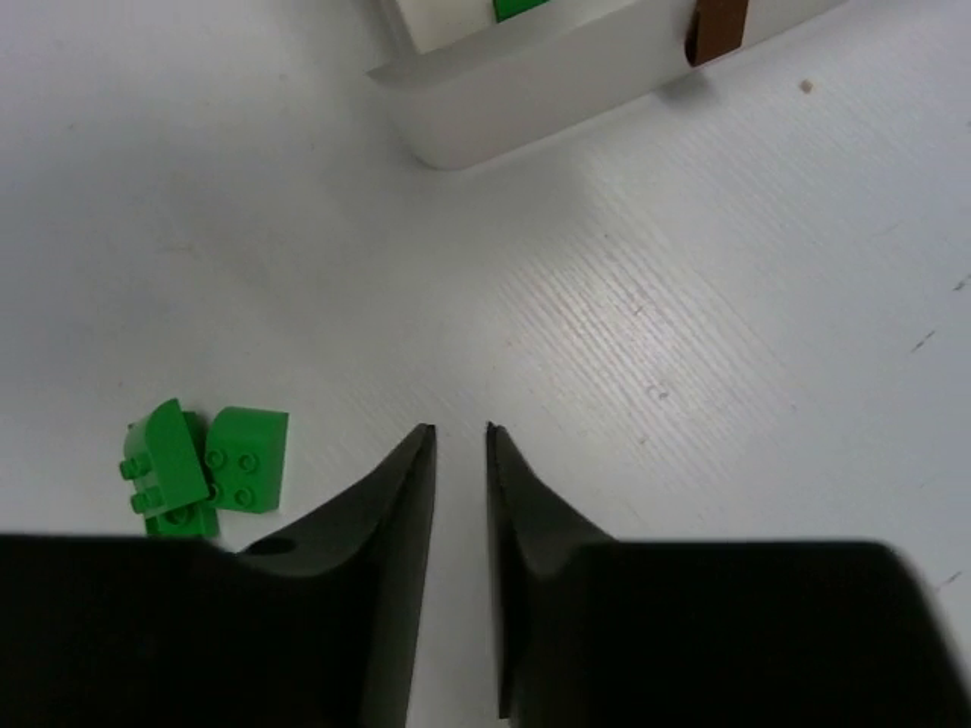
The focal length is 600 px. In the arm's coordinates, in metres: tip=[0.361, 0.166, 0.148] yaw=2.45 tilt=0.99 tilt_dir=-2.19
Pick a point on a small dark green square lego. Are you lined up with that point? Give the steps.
Small dark green square lego: pixel (197, 519)
Going straight down, the gripper lands at: (504, 435)
Offset right in the picture ≈ -0.148 m
Offset up in the picture ≈ -0.042 m
Picture right, in the arm's axes = (cos(yaw), sin(yaw)) = (cos(2.45), sin(2.45)) = (-0.770, 0.638)
Picture up, in the arm's axes = (-sin(yaw), cos(yaw)) = (-0.638, -0.770)
Move = offset right · picture right + offset up · picture up = -0.148 · (-0.770, 0.638) + (-0.042) · (-0.638, -0.770) = (0.141, -0.062) m
Goal = tip + move = (0.361, 0.166) + (0.141, -0.062) = (0.502, 0.104) m
Distance to move = √(0.141² + (-0.062)²) = 0.154 m
Lined up (within 0.02 m)? 0.154 ≥ 0.02, so no
